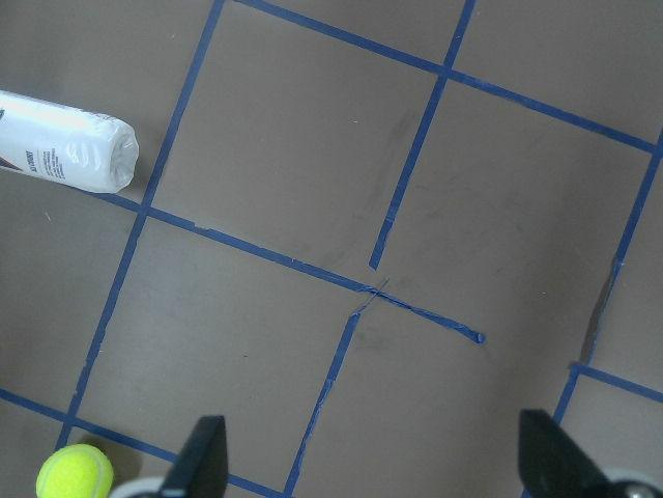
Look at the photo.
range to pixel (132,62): 0.491 metres
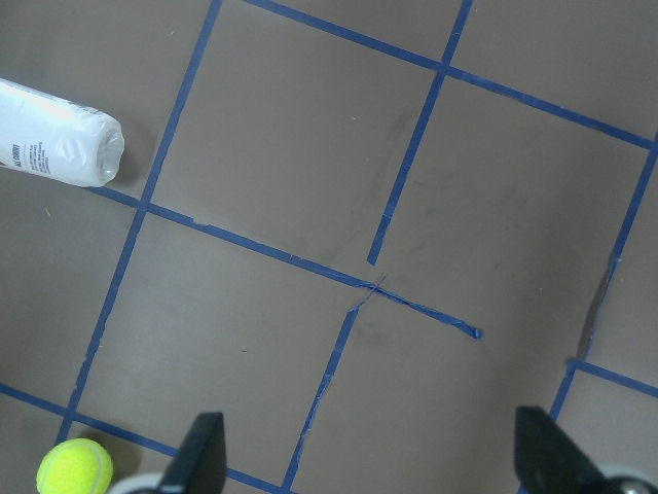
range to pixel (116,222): 0.496 metres
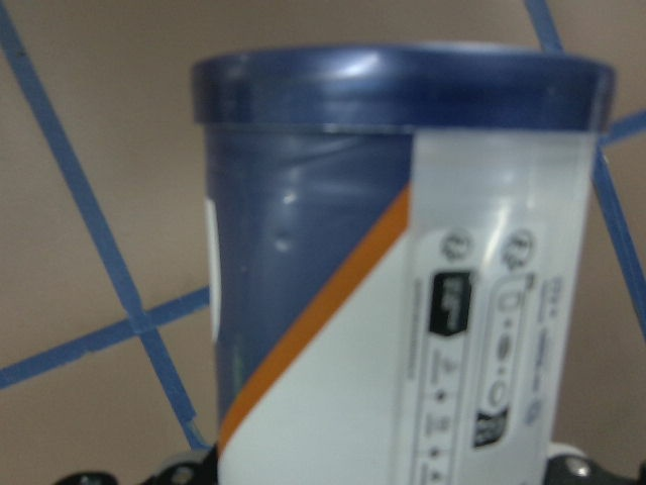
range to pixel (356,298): 0.085 metres
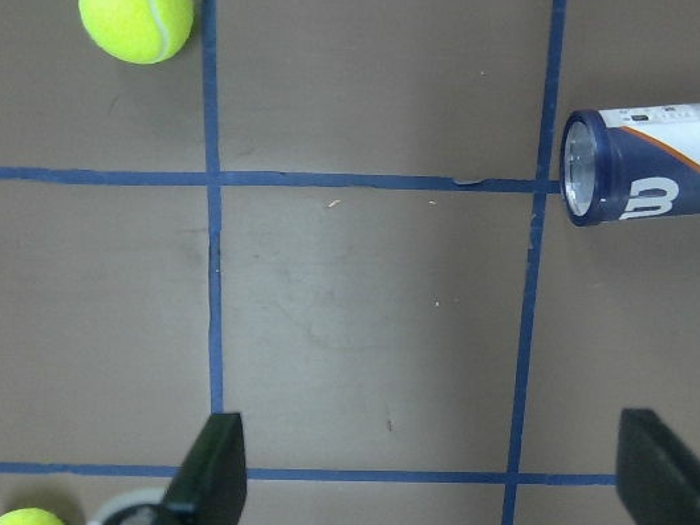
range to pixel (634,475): 0.130 metres
